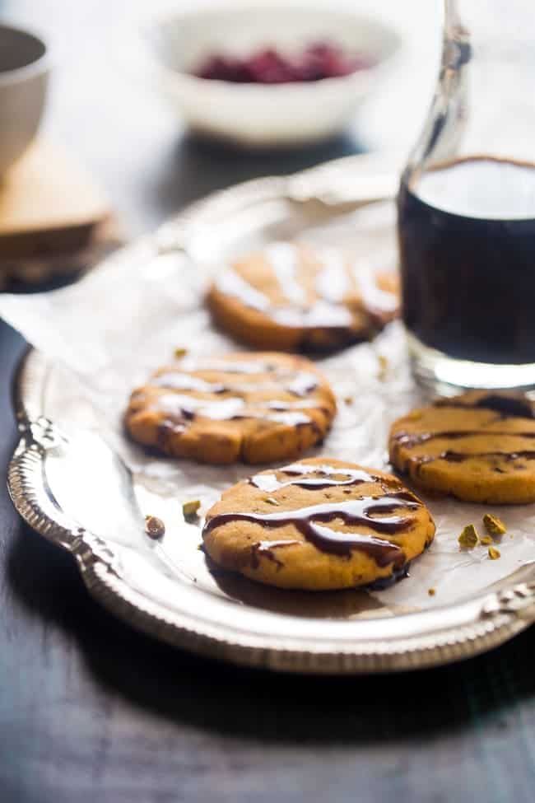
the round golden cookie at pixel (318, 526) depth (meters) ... 0.479
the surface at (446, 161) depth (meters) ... 0.554
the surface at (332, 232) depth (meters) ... 0.689
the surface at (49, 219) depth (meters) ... 0.666
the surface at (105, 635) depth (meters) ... 0.469
